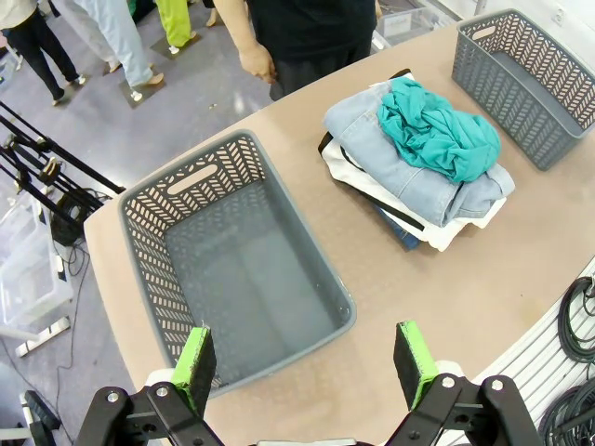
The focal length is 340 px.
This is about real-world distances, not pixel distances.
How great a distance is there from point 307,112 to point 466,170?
1.074 ft

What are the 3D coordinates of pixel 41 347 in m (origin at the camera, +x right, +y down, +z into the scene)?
(-1.428, 0.688, 1.397)

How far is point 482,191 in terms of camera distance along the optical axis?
40.0 centimetres

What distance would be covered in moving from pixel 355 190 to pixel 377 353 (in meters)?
0.255

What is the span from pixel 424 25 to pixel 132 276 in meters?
2.301

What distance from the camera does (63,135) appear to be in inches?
78.76

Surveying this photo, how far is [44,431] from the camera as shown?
1.159 meters

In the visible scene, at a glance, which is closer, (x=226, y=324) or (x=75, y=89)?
(x=226, y=324)

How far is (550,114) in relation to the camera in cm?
40.4

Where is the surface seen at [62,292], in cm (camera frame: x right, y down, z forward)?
(-121.4, 35.4, 142.2)

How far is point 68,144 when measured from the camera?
6.374ft

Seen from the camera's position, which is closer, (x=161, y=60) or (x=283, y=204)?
(x=283, y=204)

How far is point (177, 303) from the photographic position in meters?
0.456

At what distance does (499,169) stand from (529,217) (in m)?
0.141

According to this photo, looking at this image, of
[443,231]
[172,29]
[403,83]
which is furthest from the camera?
[172,29]

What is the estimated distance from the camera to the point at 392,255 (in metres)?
0.489

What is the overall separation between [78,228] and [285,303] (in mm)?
1456

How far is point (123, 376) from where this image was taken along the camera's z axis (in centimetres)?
130.4

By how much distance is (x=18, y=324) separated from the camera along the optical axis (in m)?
1.414

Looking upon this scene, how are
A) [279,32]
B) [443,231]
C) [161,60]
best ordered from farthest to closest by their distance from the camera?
[161,60]
[279,32]
[443,231]

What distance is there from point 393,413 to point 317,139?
0.462 meters

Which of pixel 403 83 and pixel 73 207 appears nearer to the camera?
pixel 403 83

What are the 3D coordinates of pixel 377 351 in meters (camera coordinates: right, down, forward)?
(0.114, 0.179, 0.440)
